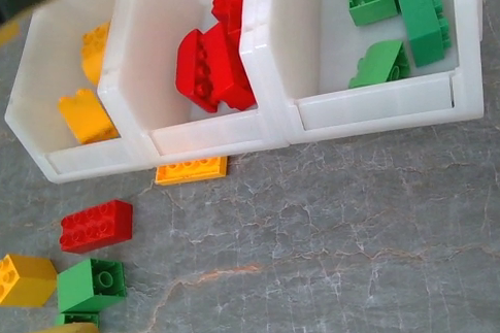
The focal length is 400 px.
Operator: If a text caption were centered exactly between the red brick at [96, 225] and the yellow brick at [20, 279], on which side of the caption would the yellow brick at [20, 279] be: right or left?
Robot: left
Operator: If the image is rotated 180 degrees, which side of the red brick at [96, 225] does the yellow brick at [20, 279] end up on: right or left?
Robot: right
